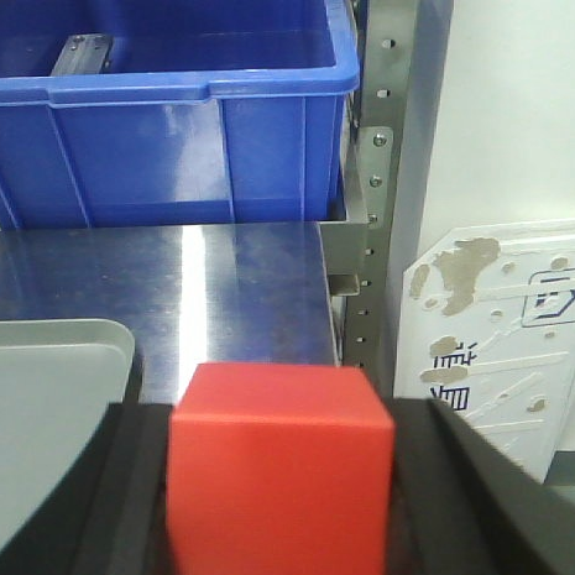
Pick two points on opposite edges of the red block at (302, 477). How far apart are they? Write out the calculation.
Physical size ≈ 3.2 cm
Edges: (167, 477), (392, 477)
Size in pixels = 392 - 167 = 225 px
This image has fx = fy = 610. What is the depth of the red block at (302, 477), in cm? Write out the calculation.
Depth = focal length × physical size / size in pixels = 610 × 3.2 / 225 = 8.7 cm
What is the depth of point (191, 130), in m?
0.50
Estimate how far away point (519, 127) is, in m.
0.76
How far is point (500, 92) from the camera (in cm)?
73.1
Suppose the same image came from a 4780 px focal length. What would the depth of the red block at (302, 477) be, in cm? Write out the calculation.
Depth = focal length × physical size / size in pixels = 4780 × 3.2 / 225 = 68.0 cm
